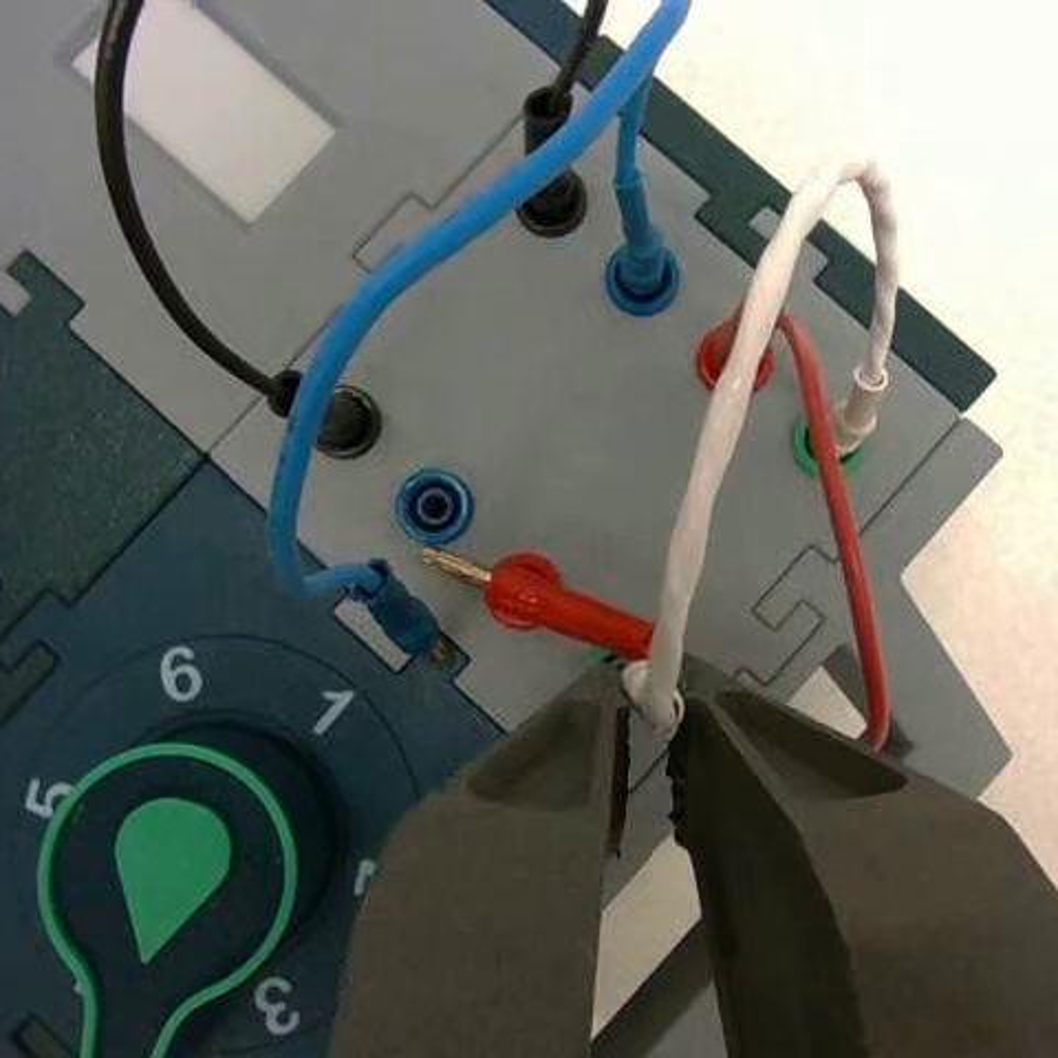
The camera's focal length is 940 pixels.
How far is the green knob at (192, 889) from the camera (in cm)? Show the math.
Physical size ≈ 4.0 cm
Endpoints: (47, 931), (293, 861)
Apparent size = √((293 − 47)² + (931 − 861)²) = 256 px
Distance from the camera = focal length × physical size ÷ apparent size = 940 × 4.0 ÷ 256 = 14.7 cm
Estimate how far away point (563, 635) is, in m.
0.169
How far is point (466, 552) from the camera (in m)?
0.171
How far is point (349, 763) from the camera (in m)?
0.169
